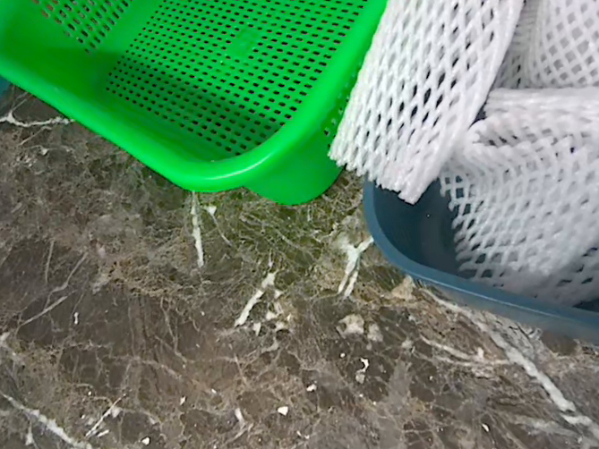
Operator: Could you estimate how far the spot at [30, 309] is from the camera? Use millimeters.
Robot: The spot at [30, 309] sits about 472 millimeters away.
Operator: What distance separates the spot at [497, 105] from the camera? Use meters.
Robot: It's about 0.272 meters away.
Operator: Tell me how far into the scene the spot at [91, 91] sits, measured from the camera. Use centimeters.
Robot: The spot at [91, 91] sits about 54.0 centimeters away.
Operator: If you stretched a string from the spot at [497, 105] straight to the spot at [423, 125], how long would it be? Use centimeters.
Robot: Around 3.7 centimeters, point to point.
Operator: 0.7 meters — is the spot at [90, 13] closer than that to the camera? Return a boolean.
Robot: True
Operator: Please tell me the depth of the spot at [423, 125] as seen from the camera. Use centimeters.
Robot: It's 26.5 centimeters away.
